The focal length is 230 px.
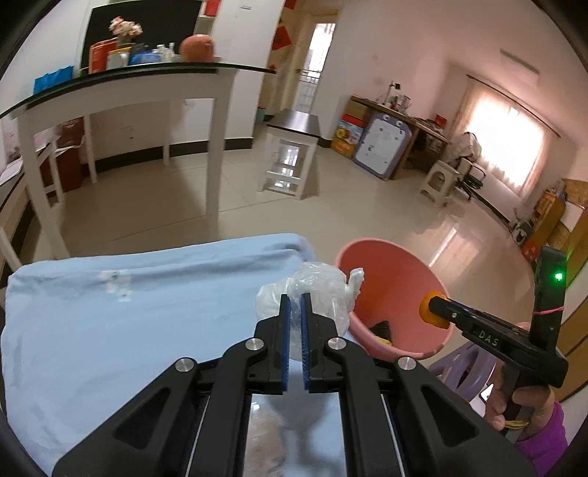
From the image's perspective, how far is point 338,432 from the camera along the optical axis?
0.161m

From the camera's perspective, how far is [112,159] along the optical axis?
3.890 ft

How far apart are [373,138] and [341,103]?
1.935 feet

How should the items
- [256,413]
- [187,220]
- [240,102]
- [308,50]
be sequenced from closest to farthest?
[256,413] → [187,220] → [240,102] → [308,50]

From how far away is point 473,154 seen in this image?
281.5cm

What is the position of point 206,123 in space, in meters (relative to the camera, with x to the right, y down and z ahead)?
(-0.712, -0.962, 1.544)

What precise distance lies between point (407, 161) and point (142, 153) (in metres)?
3.480

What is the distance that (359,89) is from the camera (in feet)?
7.374

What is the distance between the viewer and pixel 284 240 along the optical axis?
0.352m

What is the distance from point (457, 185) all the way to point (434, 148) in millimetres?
834

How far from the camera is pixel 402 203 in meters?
1.905

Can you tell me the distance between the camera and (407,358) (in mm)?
67

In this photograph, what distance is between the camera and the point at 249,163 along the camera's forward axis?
5.634 feet

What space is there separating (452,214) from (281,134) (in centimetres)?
222.0

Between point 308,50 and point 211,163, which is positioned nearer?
point 211,163

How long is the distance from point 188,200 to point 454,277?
1.786 m

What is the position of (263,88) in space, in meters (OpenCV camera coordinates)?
(-0.439, -2.187, 2.668)

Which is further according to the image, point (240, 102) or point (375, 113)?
point (375, 113)

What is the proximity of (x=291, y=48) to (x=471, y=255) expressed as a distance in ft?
11.288

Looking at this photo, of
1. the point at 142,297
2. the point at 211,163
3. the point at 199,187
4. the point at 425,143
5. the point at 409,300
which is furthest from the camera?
the point at 425,143

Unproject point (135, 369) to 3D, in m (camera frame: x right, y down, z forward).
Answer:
(-0.167, 0.134, 0.164)

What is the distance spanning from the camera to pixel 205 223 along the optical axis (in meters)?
1.081
